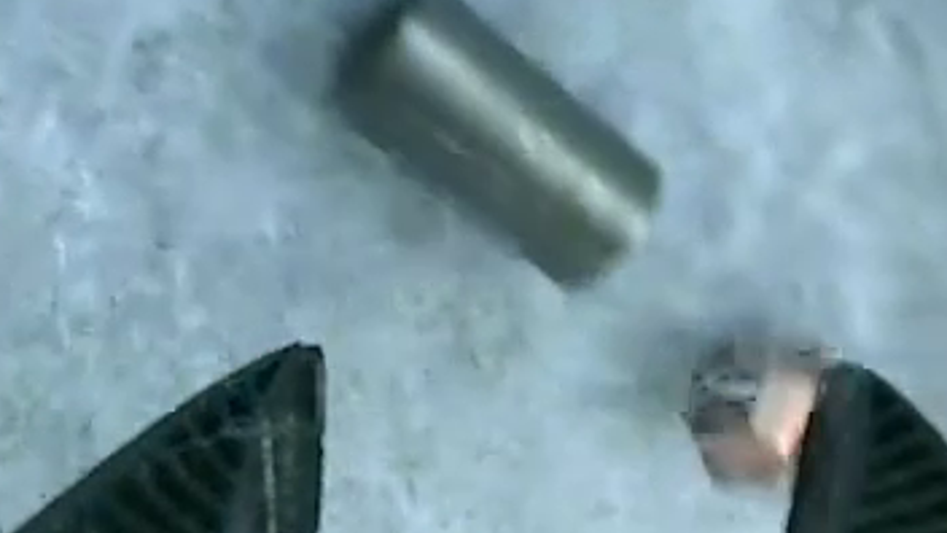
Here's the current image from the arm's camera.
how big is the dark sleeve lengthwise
Probably 0.040 m.
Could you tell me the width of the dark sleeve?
Approximately 0.017 m.
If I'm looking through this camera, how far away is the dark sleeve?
The camera is 0.127 m from the dark sleeve.
